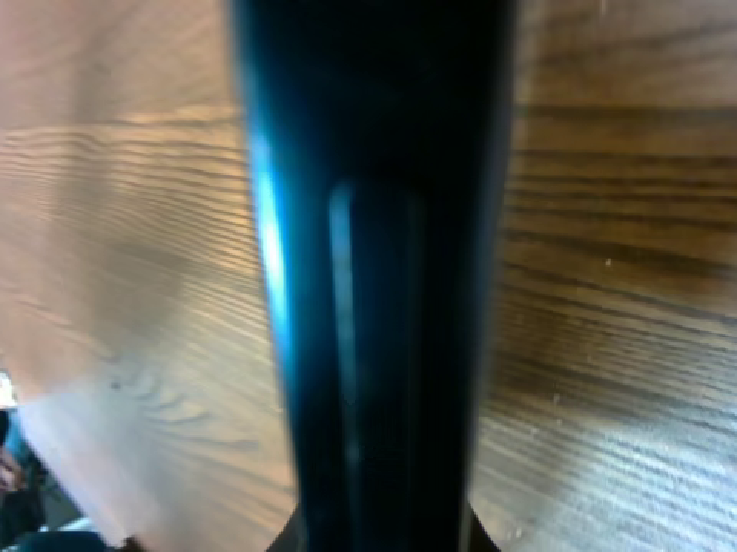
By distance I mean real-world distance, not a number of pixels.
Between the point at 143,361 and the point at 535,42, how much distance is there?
0.319 m

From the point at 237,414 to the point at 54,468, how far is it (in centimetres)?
54.2

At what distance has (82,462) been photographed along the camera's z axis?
541mm

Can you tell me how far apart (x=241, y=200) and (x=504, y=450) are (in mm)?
145

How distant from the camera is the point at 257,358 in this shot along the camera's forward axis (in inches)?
9.39

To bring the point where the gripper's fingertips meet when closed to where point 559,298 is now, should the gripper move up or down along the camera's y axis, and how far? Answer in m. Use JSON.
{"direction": "up", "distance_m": 0.029}

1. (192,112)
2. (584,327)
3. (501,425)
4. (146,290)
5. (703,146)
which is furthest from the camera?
(146,290)

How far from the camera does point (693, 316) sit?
105 millimetres

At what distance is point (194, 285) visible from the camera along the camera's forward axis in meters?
0.267

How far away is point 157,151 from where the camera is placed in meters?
0.262

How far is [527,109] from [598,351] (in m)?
0.063

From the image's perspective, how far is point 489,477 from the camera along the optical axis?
0.156 meters

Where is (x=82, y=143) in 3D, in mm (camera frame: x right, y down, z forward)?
(-185, -86, 333)

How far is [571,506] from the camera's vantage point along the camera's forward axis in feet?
0.449

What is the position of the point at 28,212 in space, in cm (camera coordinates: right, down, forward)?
(-30.3, -5.7, 46.3)

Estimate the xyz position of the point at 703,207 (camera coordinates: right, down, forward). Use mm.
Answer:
(70, -14, 98)

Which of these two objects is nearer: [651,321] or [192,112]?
[651,321]

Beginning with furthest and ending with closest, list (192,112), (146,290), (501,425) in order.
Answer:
(146,290) > (192,112) > (501,425)

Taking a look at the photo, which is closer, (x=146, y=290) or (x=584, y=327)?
(x=584, y=327)

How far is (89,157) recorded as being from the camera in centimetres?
32.9

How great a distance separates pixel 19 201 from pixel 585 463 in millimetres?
526

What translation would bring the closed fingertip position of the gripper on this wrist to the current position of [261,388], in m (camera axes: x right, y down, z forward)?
(-0.057, 0.020, 0.148)

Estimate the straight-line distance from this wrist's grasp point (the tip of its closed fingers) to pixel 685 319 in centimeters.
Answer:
7.0

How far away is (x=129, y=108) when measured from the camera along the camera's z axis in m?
0.273

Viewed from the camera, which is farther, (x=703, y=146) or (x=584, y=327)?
(x=584, y=327)

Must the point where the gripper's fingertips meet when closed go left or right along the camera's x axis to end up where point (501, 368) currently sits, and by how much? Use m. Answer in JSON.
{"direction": "right", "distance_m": 0.033}

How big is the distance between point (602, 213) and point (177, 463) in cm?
32.9
